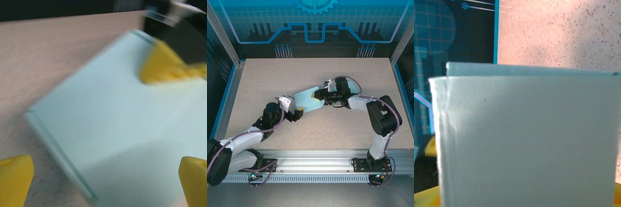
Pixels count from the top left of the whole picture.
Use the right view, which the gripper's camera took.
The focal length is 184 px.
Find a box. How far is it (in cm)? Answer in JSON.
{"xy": [530, 147], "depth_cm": 5.0}
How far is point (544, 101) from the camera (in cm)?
4.9
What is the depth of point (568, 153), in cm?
5.1
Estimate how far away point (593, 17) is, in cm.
19.5
